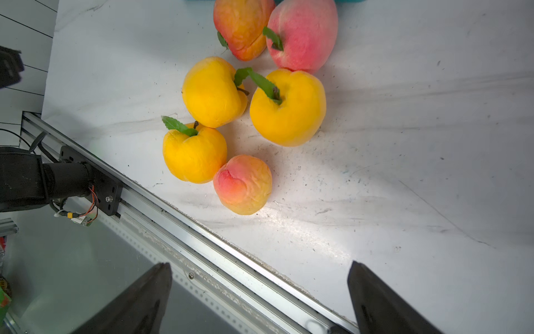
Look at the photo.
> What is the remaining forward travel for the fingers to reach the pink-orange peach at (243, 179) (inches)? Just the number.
4.4
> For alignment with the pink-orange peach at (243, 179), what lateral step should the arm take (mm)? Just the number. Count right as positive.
-19
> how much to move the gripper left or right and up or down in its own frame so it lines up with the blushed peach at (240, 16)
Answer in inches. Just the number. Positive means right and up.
(-0.9, 5.2)
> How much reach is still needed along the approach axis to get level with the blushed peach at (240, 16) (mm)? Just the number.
183
